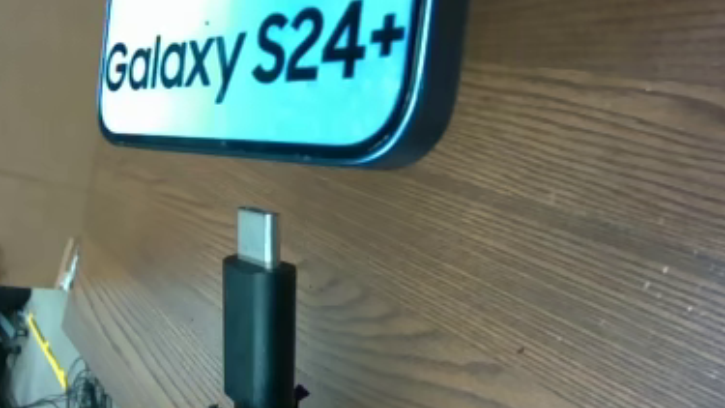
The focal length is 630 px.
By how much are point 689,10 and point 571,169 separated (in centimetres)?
9.0

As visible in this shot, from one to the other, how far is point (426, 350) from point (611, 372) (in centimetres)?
11.1

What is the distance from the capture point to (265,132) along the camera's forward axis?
7.8cm

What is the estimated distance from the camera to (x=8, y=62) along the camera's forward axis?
71.1 centimetres

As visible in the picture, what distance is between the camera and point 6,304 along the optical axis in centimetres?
326.3

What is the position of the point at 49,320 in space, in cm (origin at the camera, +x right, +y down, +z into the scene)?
(-154.6, 57.4, 290.0)

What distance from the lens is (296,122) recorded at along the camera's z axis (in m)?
0.07

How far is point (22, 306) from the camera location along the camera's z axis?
3270 mm

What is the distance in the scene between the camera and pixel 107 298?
2.395 feet

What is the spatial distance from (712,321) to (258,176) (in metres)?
0.36

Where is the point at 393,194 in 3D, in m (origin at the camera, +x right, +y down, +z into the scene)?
(0.019, -0.006, 0.434)

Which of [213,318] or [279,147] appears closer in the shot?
[279,147]

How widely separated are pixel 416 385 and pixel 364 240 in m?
0.10

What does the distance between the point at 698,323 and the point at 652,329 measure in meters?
0.02

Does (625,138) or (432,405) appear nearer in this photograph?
(625,138)

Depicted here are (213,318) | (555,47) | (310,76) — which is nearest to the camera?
(310,76)

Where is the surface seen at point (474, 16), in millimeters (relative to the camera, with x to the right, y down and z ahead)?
(68, -117, 409)

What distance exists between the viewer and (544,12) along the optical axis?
375mm

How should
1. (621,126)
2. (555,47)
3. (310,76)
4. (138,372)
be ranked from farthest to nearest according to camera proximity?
(138,372) → (555,47) → (621,126) → (310,76)

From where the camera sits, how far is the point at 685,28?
0.32 m

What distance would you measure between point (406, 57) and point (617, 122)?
0.30 meters

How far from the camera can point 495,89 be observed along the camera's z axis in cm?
39.0

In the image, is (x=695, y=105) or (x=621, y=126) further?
(x=621, y=126)
